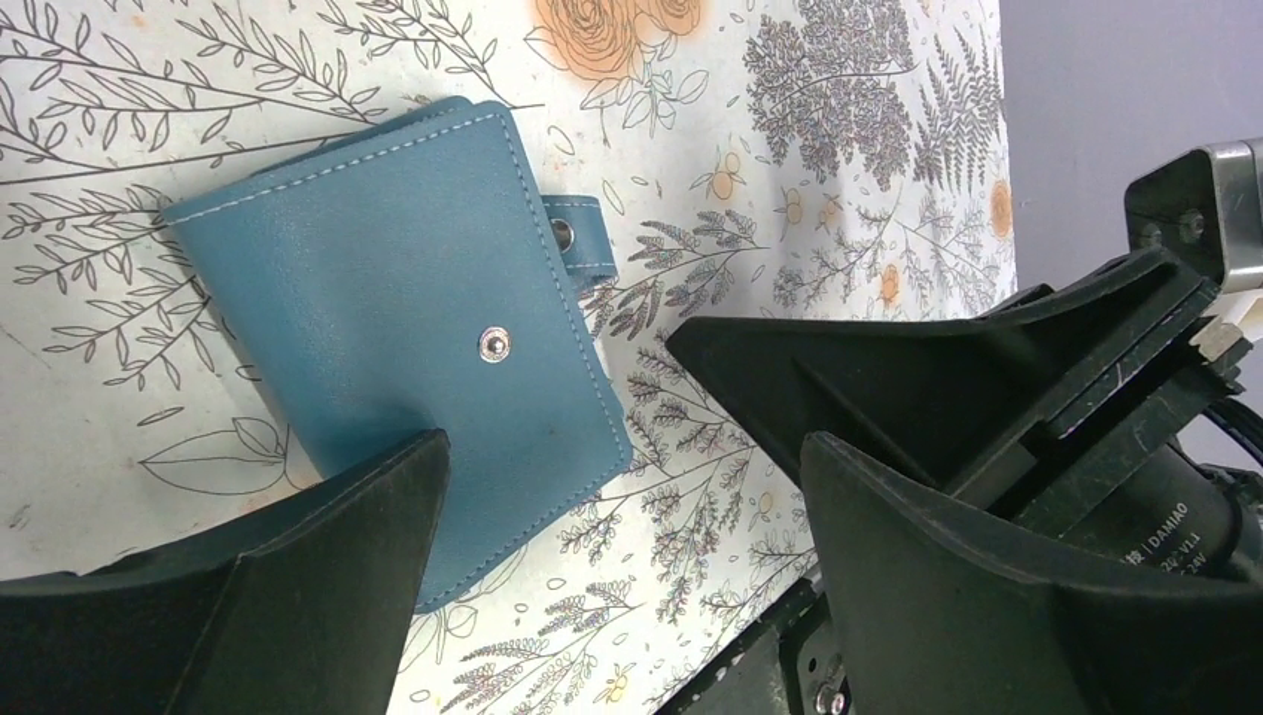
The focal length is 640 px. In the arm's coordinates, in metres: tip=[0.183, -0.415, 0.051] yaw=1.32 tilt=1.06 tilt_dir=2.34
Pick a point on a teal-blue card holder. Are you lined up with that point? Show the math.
Teal-blue card holder: at (395, 291)
Spot straight below the gripper: (564, 434)
Gap right in the image ≈ -0.044 m
Gap up in the image ≈ 0.035 m
Image right, in the arm's axes = (cos(yaw), sin(yaw)) = (cos(1.32), sin(1.32)) = (0.248, 0.969)
Image up, in the arm's axes = (-sin(yaw), cos(yaw)) = (-0.969, 0.248)
Move = gap right · image right + gap up · image up = -0.044 · (0.248, 0.969) + 0.035 · (-0.969, 0.248) = (-0.045, -0.034) m
New position = tip + move = (0.183, -0.415) + (-0.045, -0.034) = (0.138, -0.449) m
Length of the move = √((-0.045)² + (-0.034)²) = 0.056 m
Lined up (within 0.02 m)? 0.056 ≥ 0.02, so no
